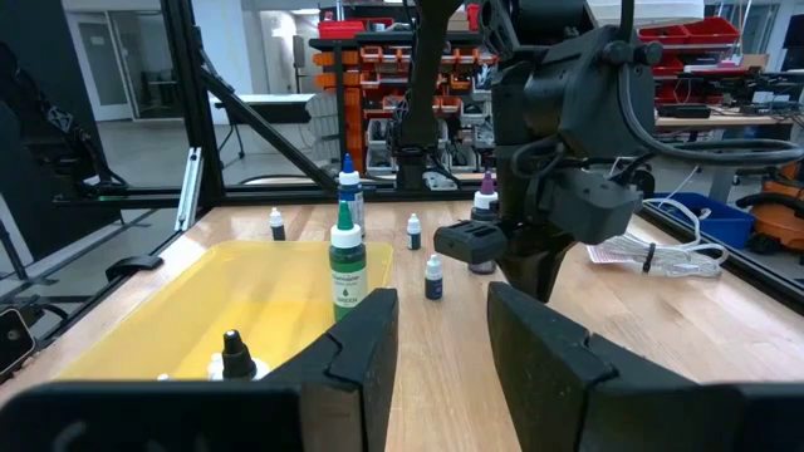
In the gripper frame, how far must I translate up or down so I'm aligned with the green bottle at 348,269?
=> Down by 10.9 cm.
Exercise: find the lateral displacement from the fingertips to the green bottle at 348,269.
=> Left by 6.2 cm.
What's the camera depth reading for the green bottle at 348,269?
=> Roughly 36.7 cm.
